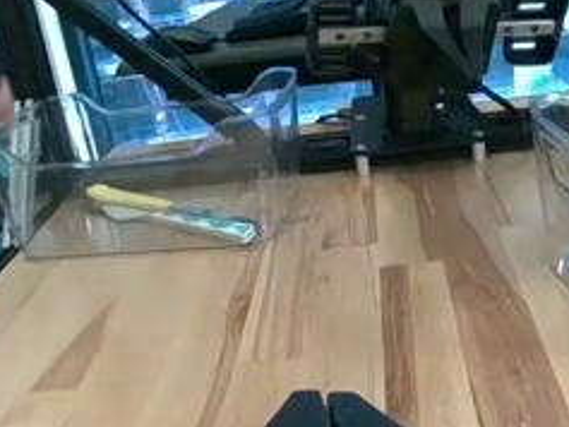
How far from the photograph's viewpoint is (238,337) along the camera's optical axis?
0.488 m

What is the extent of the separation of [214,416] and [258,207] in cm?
30.3

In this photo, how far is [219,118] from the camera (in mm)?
746

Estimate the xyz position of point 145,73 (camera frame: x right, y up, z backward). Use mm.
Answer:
(-130, 129, -735)

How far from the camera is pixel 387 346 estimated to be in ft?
1.494

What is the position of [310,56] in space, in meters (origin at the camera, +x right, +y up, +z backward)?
(0.018, 0.110, -0.567)

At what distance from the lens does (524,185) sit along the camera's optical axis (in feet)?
2.152

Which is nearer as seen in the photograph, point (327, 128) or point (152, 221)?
point (152, 221)

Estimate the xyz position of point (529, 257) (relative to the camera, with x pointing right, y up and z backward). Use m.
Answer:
(0.167, -0.031, -0.535)

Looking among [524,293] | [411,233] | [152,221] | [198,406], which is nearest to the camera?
[198,406]

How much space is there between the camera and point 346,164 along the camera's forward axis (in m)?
0.767

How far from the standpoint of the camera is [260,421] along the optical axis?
0.403 m

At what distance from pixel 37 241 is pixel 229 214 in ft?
0.583

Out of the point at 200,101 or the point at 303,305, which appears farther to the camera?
the point at 200,101

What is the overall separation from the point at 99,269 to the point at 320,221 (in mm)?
184

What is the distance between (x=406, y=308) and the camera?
49.2 cm

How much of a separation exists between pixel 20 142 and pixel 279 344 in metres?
0.378

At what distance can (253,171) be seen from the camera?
2.407 ft

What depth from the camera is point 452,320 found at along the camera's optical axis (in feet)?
1.547

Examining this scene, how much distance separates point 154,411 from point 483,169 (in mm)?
406

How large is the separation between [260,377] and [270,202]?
273mm

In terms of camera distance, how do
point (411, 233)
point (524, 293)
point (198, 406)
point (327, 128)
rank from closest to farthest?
1. point (198, 406)
2. point (524, 293)
3. point (411, 233)
4. point (327, 128)

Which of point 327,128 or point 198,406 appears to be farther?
point 327,128
